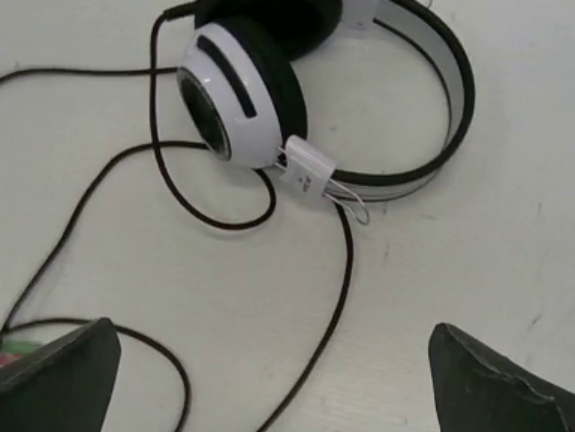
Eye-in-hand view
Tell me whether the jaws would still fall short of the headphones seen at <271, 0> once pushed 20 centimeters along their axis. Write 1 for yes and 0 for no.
1

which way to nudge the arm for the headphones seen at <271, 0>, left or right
left

